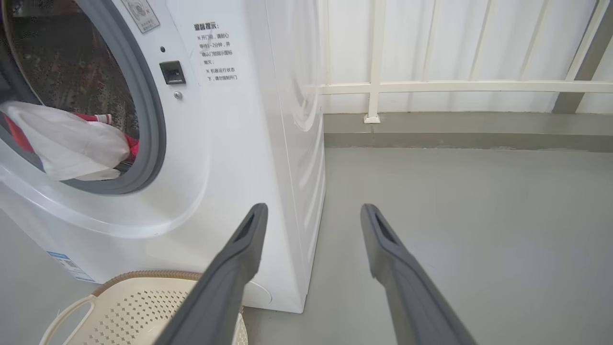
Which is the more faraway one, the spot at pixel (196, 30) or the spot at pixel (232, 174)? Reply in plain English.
Comparing the spot at pixel (196, 30) with the spot at pixel (232, 174), the object at greater depth is the spot at pixel (232, 174).
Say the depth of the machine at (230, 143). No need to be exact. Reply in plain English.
The distance between the lens and the machine at (230, 143) is 0.24 m.
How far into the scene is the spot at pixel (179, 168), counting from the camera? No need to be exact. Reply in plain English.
Measured from the camera, the spot at pixel (179, 168) is 0.30 m away.
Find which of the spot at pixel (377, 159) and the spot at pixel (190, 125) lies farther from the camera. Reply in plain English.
Of the spot at pixel (377, 159) and the spot at pixel (190, 125), the more remote from the camera is the spot at pixel (377, 159).
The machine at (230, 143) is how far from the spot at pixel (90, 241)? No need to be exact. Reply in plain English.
The segment joining the spot at pixel (90, 241) and the machine at (230, 143) has a length of 0.39 m.
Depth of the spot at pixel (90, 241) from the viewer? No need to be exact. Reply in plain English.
From the viewpoint of this photo, the spot at pixel (90, 241) is 0.41 m away.
